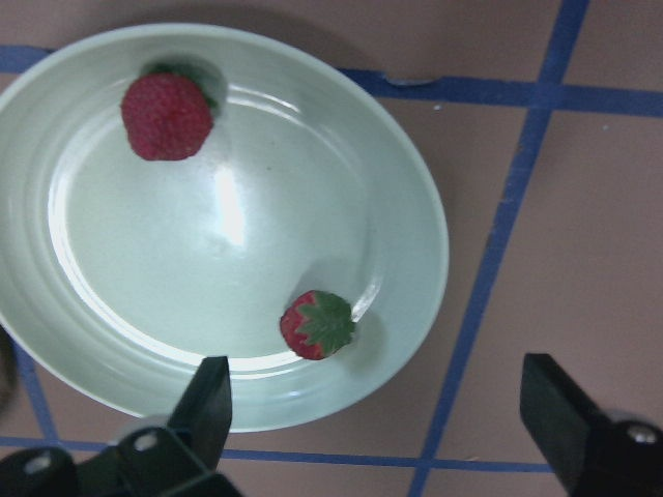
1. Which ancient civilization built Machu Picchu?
The Inca civilization built Machu Picchu.
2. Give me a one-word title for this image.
Strawberries
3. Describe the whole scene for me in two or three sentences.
A pale, shallow dish holding two red strawberries sits on a brownish surface marked with a grid of blue lines. One strawberry is near the dish's upper left and the other, with its green leaves facing up, is near the lower right. Dark gripper fingers show at the bottom of the frame.
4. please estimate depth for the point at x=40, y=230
Roughly 0.205 meters.
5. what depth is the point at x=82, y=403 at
Approximately 0.280 meters.
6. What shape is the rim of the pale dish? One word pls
Round
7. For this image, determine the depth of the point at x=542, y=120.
Depth: 0.191 meters.
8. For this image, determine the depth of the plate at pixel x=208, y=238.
Looks like 0.214 meters.
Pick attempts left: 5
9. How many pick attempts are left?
5 pick attempts
